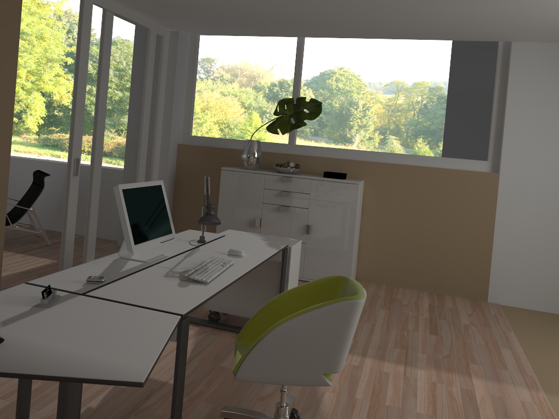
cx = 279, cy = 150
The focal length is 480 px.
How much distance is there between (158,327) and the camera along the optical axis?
181 cm

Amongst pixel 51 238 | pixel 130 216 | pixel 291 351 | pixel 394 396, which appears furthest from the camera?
pixel 51 238

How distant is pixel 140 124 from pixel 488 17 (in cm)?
357

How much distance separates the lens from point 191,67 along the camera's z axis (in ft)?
19.4

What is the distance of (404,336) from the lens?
3740 mm

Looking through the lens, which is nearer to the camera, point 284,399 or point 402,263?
point 284,399

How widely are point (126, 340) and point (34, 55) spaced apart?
1229cm

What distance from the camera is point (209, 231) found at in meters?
5.73

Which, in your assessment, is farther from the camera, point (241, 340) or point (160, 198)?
point (160, 198)

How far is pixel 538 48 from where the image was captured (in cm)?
473

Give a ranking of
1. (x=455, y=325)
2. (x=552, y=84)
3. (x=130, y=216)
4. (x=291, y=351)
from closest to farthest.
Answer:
(x=291, y=351) < (x=130, y=216) < (x=455, y=325) < (x=552, y=84)

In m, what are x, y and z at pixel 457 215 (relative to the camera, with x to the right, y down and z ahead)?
(1.83, 0.67, 4.93)

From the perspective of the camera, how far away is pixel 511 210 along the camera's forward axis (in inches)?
189

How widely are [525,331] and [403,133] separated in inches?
86.3

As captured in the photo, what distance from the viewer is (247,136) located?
225 inches

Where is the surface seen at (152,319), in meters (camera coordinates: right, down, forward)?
(-0.50, 0.66, 1.88)

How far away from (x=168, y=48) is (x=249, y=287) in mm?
3255

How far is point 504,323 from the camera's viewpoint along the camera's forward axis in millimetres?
4237

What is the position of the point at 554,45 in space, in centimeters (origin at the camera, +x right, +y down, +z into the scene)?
(268, -102, 469)

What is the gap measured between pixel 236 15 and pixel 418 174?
2481 millimetres

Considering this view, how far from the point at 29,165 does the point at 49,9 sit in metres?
7.30

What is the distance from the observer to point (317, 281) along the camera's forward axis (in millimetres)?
2333

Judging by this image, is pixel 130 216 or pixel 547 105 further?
pixel 547 105
